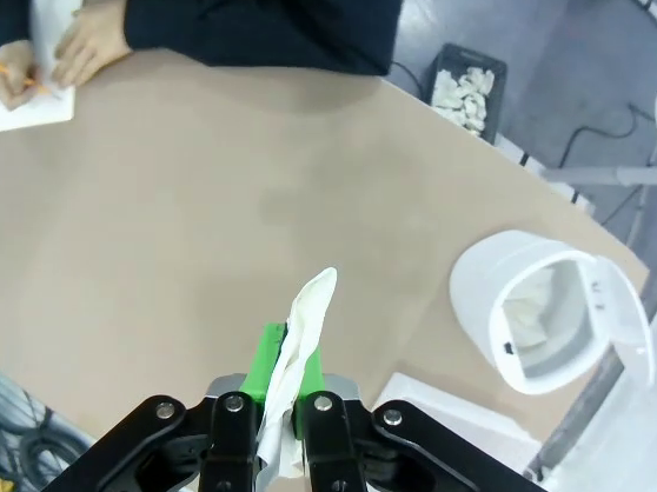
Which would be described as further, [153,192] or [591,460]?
[591,460]

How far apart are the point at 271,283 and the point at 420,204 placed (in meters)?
0.19

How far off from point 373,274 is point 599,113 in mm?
1350

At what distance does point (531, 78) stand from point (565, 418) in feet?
4.30

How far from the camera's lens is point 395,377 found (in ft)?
1.61

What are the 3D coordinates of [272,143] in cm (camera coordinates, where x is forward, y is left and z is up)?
(45.0, 6.0, 11.1)

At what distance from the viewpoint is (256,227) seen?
0.47 metres

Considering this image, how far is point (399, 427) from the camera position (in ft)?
0.32

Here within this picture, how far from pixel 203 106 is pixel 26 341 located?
16.17 inches

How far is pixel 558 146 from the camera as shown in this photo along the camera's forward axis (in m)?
1.31

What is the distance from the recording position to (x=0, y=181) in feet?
1.47

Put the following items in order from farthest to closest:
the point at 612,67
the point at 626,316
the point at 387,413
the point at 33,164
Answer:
the point at 612,67
the point at 33,164
the point at 626,316
the point at 387,413

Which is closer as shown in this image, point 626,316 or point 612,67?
point 626,316

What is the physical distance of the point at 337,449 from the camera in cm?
9.1

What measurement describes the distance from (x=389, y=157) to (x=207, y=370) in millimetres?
330

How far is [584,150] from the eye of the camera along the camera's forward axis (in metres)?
1.32

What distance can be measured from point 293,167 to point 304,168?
0.038 ft

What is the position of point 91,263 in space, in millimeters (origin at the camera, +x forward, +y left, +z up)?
(470, 290, -20)

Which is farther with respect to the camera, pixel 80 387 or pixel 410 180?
pixel 80 387

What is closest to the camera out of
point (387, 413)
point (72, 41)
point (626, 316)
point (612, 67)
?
point (387, 413)

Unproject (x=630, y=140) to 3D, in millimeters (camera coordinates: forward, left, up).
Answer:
(1311, -1147, 404)

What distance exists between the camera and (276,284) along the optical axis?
0.48 meters

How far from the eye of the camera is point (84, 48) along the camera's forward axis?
15.06 inches
